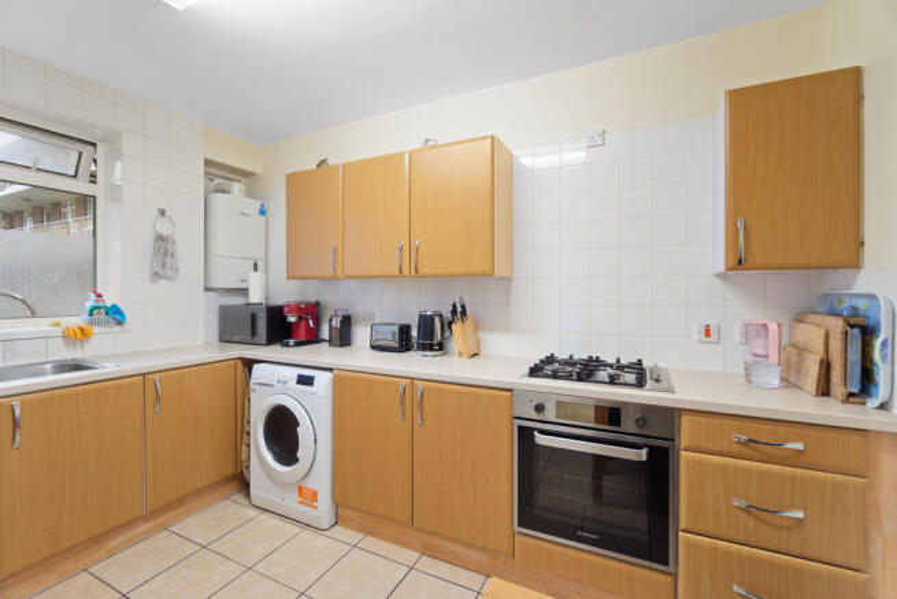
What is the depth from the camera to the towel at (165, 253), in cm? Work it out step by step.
Opposite edges: (165, 233), (165, 279)
Real span across the line of sight ≈ 30.3 cm
Span in pixels = 279 − 233 = 46 px
Focal length ≈ 370 px
Depth = focal length × real span ÷ span in pixels = 370 × 30.3 ÷ 46 = 243.7 cm
